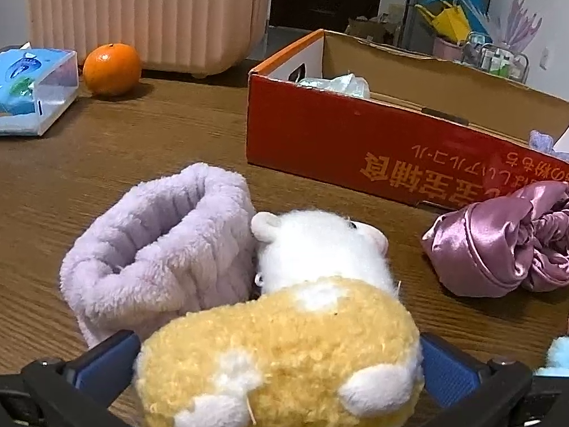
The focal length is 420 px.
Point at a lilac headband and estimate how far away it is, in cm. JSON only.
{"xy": [490, 248], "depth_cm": 19.2}
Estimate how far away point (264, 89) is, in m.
0.276
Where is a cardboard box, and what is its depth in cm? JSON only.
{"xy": [439, 133], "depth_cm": 25.5}
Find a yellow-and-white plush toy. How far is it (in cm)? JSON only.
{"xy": [317, 363], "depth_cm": 11.5}
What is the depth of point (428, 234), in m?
0.236
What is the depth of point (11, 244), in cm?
22.0
